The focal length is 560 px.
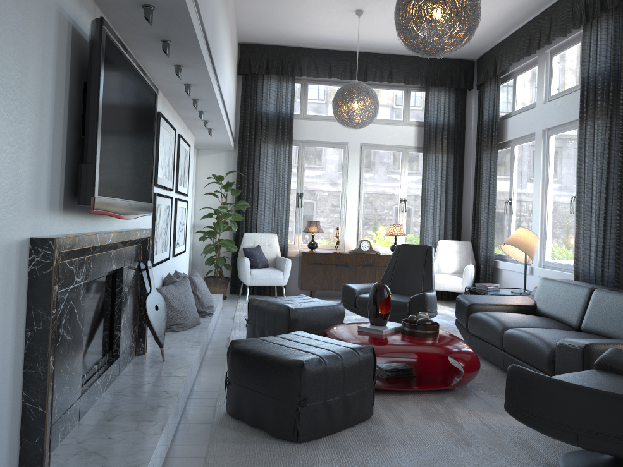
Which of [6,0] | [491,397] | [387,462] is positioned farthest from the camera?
[491,397]

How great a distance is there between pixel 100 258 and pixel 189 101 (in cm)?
212

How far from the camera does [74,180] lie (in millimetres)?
2199

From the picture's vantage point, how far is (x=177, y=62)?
321 cm

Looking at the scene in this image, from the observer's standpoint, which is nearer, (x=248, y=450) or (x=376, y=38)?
(x=248, y=450)

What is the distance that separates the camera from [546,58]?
19.5ft

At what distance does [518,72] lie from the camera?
6588mm

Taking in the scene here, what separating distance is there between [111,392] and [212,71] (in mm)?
2060

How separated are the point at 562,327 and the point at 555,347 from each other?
0.80m

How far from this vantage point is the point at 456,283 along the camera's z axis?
6.86m

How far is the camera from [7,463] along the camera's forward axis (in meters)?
1.73

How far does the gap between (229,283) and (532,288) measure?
3.74 meters

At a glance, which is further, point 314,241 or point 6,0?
point 314,241

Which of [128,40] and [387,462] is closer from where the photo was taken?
[387,462]

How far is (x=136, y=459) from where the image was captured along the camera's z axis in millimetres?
1984

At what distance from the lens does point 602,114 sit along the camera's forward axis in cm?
475

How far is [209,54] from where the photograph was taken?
334 cm

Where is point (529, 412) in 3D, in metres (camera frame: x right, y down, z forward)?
(0.86, 0.70, 2.23)

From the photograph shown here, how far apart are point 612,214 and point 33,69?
175 inches

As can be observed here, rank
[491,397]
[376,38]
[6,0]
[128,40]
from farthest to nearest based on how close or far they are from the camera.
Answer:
[376,38] → [491,397] → [128,40] → [6,0]

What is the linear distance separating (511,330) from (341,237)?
400 centimetres

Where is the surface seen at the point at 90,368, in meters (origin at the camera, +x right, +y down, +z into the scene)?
(-1.01, 0.62, 2.61)

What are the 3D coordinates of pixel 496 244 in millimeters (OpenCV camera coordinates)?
(2362, 136, 7158)
